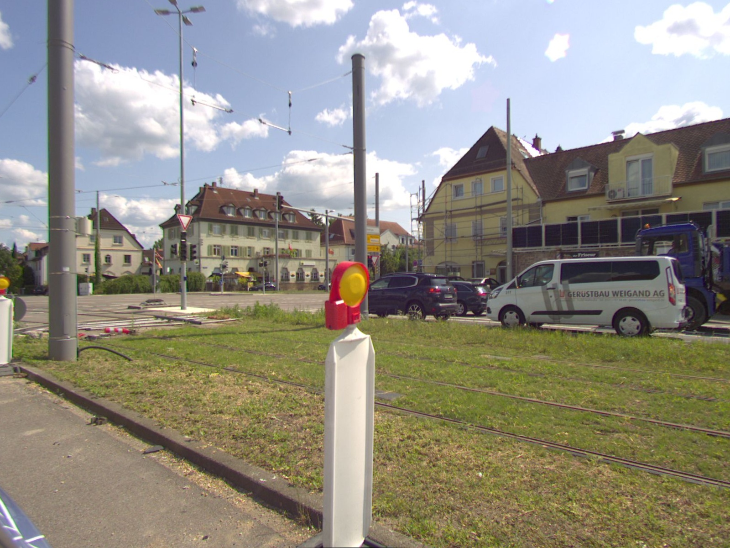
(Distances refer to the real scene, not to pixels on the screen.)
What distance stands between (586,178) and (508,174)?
5.12m

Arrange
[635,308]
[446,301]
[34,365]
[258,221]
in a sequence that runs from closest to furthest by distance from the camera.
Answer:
[34,365], [635,308], [446,301], [258,221]

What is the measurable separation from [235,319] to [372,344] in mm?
7921

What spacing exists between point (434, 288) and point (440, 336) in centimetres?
371

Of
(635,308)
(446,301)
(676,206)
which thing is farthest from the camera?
(676,206)

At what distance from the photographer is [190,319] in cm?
1711

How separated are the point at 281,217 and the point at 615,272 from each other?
228 ft

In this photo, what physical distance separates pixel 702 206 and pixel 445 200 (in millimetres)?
16117

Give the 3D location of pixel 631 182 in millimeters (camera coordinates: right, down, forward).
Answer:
(14801, -4920, 25481)

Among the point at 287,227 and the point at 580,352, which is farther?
the point at 287,227

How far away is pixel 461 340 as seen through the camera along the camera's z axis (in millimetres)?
10859

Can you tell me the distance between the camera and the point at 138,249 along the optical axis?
75.2 meters

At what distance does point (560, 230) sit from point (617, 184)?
5.65m

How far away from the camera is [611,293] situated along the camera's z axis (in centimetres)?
1127

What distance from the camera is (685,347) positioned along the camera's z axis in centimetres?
853

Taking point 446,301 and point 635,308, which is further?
point 446,301

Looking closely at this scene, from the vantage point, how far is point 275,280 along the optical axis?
222 feet

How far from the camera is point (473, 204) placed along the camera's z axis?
1320 inches

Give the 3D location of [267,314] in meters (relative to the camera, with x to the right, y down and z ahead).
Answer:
(-3.72, 1.50, 17.23)

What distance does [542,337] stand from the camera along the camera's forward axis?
420 inches

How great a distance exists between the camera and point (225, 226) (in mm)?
66910

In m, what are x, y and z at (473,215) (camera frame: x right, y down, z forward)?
(7.98, -4.13, 33.46)
